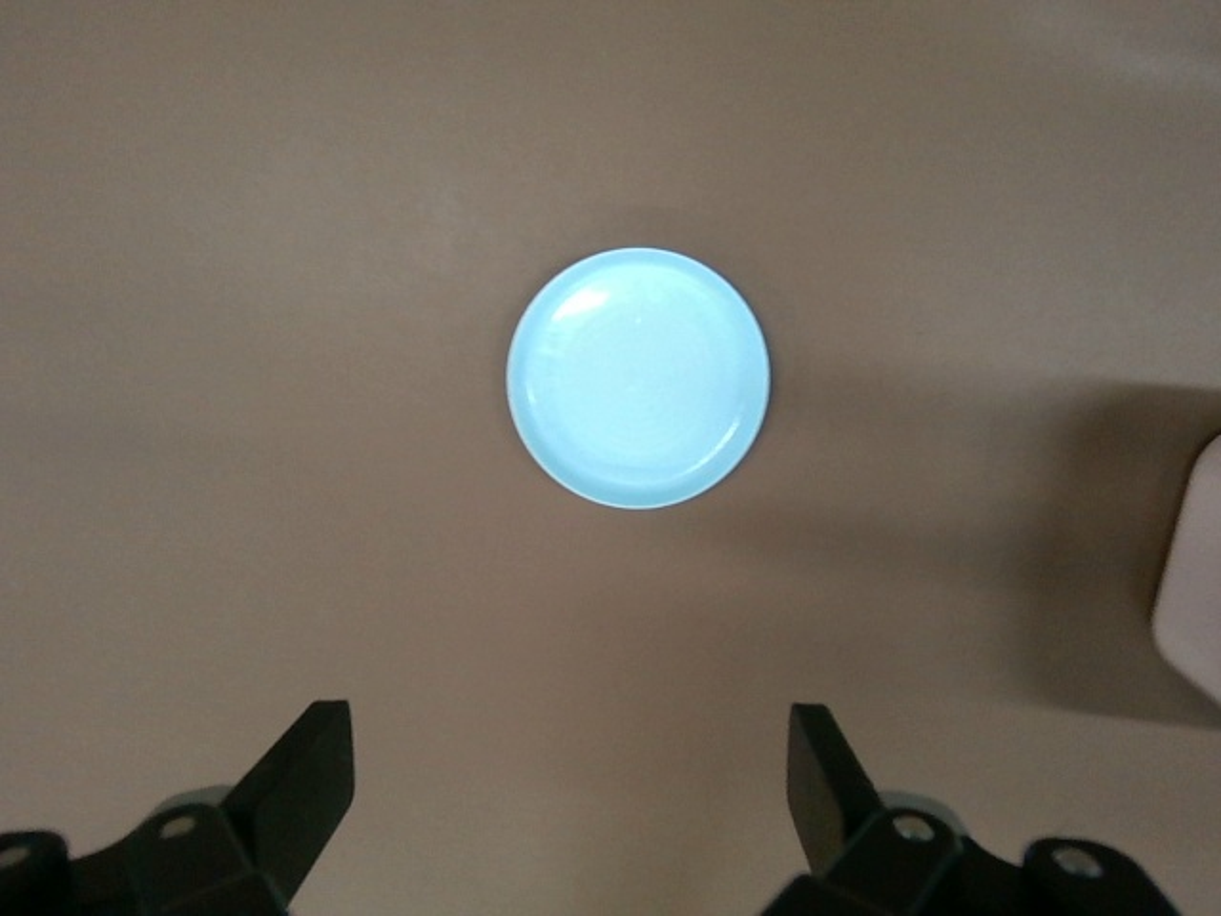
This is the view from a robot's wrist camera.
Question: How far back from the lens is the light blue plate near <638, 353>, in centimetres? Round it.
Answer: 54 centimetres

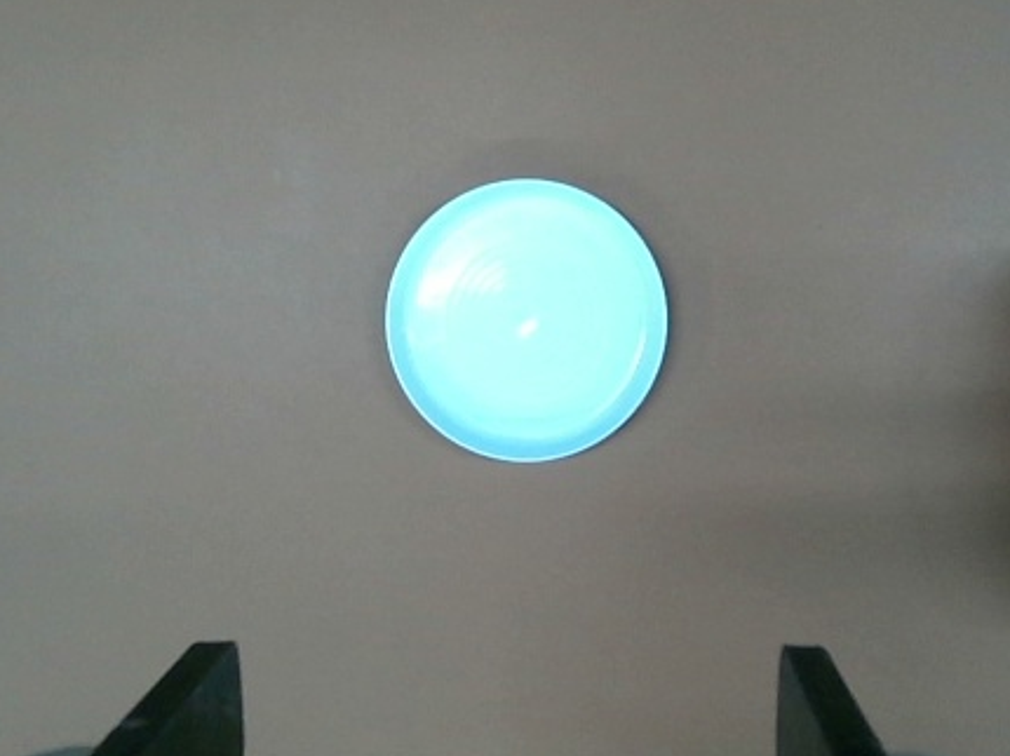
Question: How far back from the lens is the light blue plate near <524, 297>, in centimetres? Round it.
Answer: 61 centimetres

